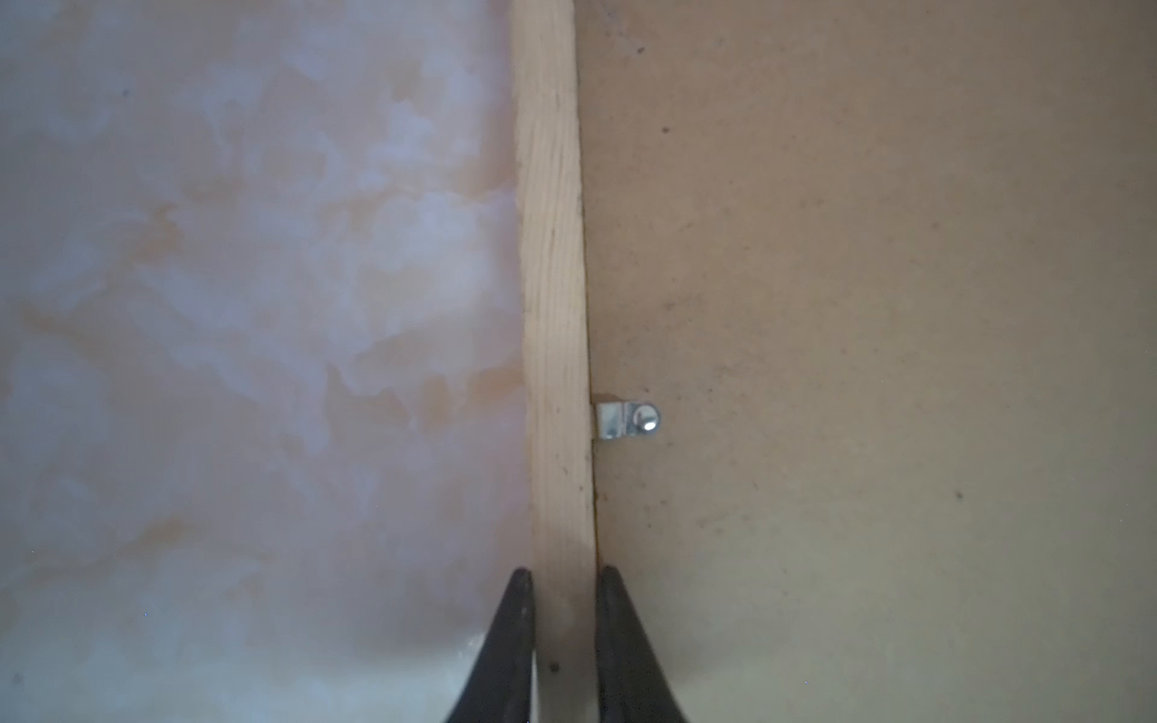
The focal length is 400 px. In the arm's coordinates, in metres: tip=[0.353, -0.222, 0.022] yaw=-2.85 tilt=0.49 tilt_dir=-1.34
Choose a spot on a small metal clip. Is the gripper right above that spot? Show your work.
Small metal clip: at (620, 417)
Spot straight below the gripper: (561, 594)
Error right in the picture: about 0.015 m
Error up in the picture: about 0.038 m
Picture right, in the arm's axes = (cos(yaw), sin(yaw)) = (cos(-2.85), sin(-2.85)) = (-0.958, -0.287)
Picture up, in the arm's axes = (-sin(yaw), cos(yaw)) = (0.287, -0.958)
Move = error right * picture right + error up * picture up = 0.015 * (-0.958, -0.287) + 0.038 * (0.287, -0.958) = (-0.003, -0.041) m
New position = tip + move = (0.353, -0.222) + (-0.003, -0.041) = (0.350, -0.263) m
Length of the move = sqrt((-0.003)^2 + (-0.041)^2) = 0.041 m
Lined up (within 0.02 m)? 0.041 >= 0.02, so no
